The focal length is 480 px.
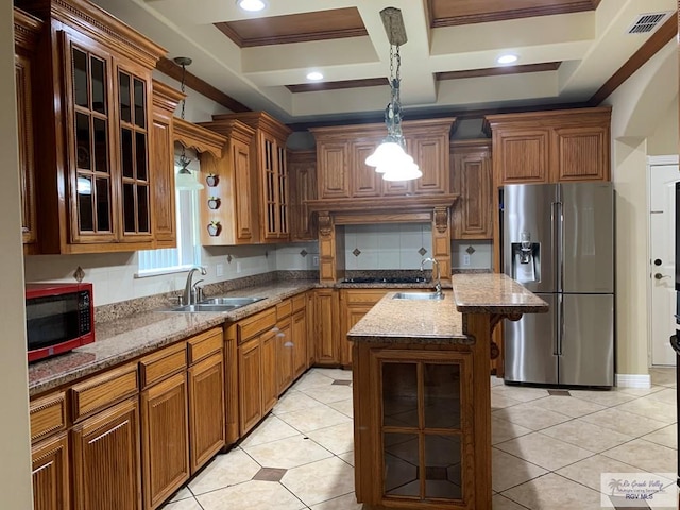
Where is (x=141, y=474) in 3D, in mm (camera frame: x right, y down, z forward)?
(-888, 983, 2172)

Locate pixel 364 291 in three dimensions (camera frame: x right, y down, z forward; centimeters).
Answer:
(24, 36, 475)

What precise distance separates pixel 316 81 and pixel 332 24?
642 millimetres

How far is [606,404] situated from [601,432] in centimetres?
64

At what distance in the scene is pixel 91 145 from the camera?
2.22 meters

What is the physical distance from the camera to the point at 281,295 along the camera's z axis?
154 inches

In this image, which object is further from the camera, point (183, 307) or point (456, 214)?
point (456, 214)

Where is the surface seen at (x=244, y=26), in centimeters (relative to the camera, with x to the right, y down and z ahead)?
(-66, -159, 336)

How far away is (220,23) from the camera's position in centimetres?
327

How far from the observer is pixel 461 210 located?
4.87 meters

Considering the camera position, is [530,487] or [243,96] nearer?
[530,487]

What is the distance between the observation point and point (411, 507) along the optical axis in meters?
2.28

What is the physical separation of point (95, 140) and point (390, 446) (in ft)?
6.54

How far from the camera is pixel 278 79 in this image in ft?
12.7

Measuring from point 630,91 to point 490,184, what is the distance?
4.59 feet

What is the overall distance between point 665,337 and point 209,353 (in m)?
4.53

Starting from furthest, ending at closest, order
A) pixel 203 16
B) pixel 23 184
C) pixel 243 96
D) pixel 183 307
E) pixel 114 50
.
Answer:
1. pixel 243 96
2. pixel 183 307
3. pixel 203 16
4. pixel 114 50
5. pixel 23 184

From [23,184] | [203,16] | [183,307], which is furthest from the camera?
[183,307]

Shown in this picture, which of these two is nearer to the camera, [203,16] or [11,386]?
[11,386]

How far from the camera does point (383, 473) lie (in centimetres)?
230

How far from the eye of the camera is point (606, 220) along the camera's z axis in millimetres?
4059

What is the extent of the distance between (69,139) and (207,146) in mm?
1550

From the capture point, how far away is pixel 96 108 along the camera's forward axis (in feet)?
7.39
